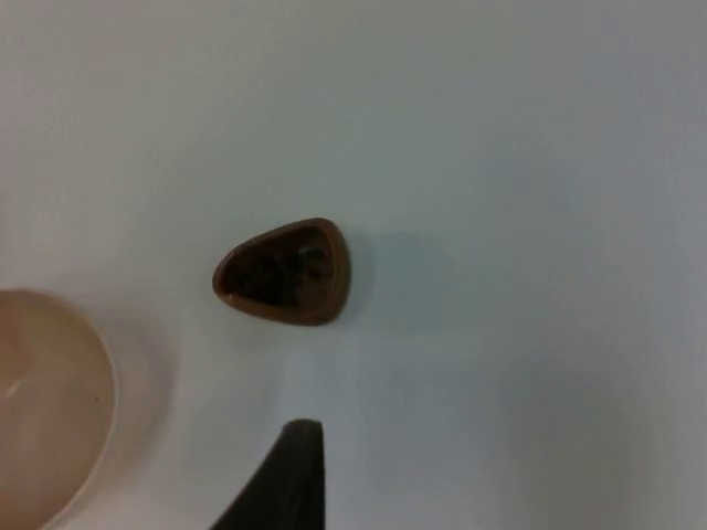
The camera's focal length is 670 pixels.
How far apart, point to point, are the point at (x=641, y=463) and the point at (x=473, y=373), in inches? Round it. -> My estimate is 4 in.
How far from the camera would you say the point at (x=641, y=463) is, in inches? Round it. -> Depth: 15 in.
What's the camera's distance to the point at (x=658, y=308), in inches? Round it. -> It's about 16 in away.
